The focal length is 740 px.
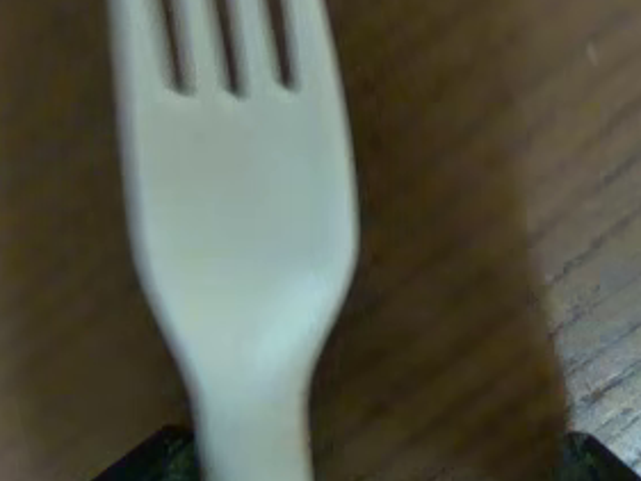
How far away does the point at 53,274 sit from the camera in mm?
98

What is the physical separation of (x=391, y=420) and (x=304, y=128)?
4.1 cm

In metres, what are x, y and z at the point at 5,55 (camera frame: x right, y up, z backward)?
(-0.038, 0.023, -0.092)

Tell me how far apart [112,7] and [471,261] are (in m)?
0.053

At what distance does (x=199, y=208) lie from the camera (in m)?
0.085

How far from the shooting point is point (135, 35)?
0.085m

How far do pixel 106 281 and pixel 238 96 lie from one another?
0.031 metres

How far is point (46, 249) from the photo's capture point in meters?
0.098

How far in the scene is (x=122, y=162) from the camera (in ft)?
0.309

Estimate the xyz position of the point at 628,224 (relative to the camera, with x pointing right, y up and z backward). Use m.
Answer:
(0.038, 0.002, -0.089)

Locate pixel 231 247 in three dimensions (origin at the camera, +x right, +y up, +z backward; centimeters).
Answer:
(-1.0, -0.1, -8.5)

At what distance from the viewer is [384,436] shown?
0.099 m

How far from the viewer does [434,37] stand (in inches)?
3.40

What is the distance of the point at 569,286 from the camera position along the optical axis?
9.2 centimetres

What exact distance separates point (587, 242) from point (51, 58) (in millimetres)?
70

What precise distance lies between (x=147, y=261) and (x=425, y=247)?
3.4 cm

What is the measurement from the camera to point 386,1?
3.39 inches
